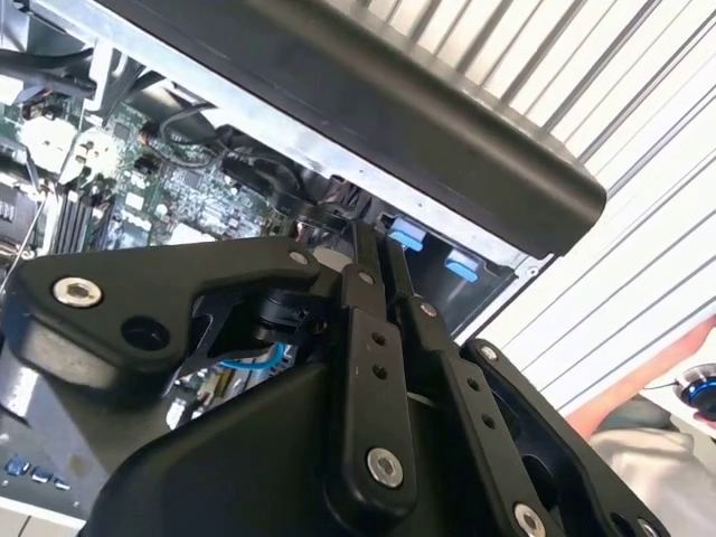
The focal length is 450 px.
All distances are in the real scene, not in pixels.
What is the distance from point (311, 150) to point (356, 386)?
119 millimetres

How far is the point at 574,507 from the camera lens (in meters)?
0.086

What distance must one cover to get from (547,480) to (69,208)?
15.88 inches

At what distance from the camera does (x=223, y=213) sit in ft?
1.204

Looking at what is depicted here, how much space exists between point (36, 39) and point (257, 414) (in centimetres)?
25.8

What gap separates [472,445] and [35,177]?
15.28 inches

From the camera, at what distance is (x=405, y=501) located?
0.206 feet

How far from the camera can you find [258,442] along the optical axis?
0.224ft

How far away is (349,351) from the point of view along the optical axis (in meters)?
0.087

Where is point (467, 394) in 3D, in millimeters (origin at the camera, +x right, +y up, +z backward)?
(23, -26, -91)

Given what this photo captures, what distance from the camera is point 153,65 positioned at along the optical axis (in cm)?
16.1

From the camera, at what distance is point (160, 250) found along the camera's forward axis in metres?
0.088

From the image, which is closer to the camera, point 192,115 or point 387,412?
point 387,412

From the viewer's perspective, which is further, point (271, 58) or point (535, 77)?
point (535, 77)

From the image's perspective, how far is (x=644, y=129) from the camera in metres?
0.312

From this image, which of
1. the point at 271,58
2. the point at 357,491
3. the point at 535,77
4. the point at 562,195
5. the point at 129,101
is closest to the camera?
the point at 357,491

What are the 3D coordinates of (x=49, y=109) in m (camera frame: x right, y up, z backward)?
(-0.230, 0.118, -0.329)

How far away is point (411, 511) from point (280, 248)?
7.2cm

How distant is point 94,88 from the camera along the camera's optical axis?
0.589ft

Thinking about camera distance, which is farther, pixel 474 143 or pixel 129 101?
pixel 129 101

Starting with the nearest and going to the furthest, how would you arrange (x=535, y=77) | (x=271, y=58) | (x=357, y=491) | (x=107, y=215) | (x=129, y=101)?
1. (x=357, y=491)
2. (x=271, y=58)
3. (x=535, y=77)
4. (x=129, y=101)
5. (x=107, y=215)

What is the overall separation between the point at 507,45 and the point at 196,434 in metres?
0.303

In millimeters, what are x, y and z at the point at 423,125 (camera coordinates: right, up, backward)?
(25, 53, -167)
